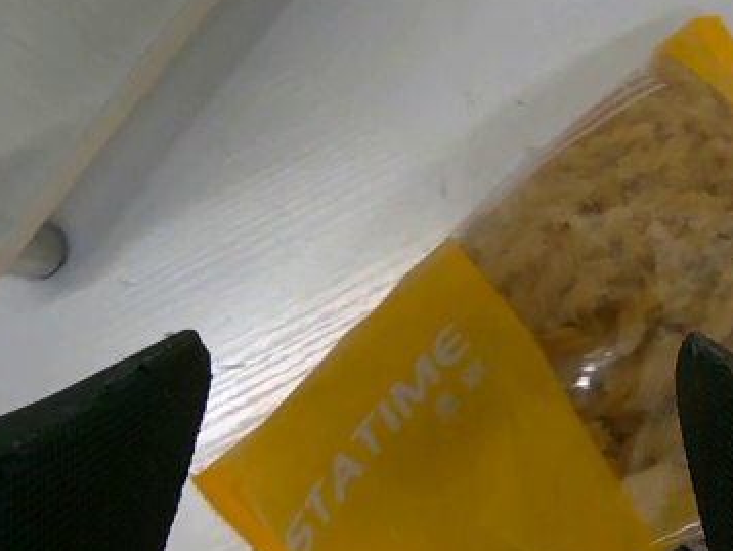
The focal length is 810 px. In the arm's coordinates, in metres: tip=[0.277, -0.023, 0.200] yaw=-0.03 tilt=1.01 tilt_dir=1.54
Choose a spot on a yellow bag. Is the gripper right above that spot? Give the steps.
Yellow bag: at (428, 515)
Where the gripper would land: (448, 352)
Gap right in the image ≈ -0.005 m
Gap up in the image ≈ -0.047 m
Image right, in the arm's axes = (cos(yaw), sin(yaw)) = (cos(-0.03), sin(-0.03)) = (1.000, -0.030)
Image up, in the arm's axes = (-sin(yaw), cos(yaw)) = (0.030, 1.000)
Move = gap right * image right + gap up * image up = -0.005 * (1.000, -0.030) + (-0.047) * (0.030, 1.000) = (-0.006, -0.047) m
Target = tip + move = (0.277, -0.023) + (-0.006, -0.047) = (0.271, -0.070) m
Length of the move = sqrt((-0.006)^2 + (-0.047)^2) = 0.047 m
Lined up (within 0.02 m)? 0.047 >= 0.02, so no
